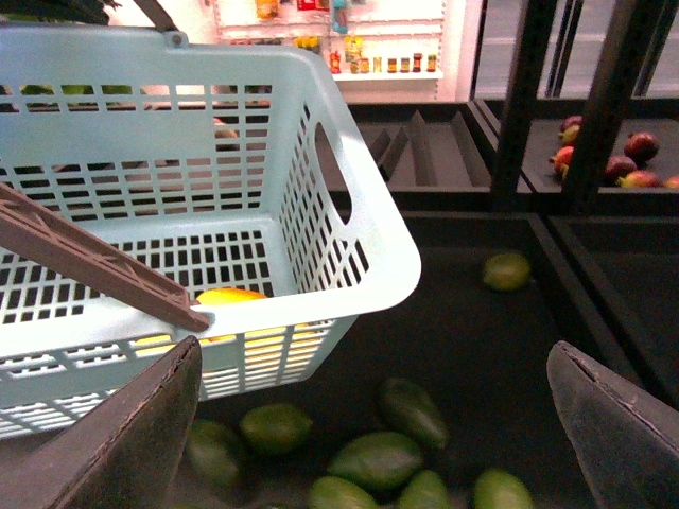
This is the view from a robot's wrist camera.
the point at (98, 246) distance from viewpoint: 6.0 in
the point at (328, 245)-the point at (112, 455) closer to camera: the point at (112, 455)
the point at (328, 245) to the point at (112, 455) straight line: 10.8 in
the point at (310, 287) distance from lens: 15.2 in
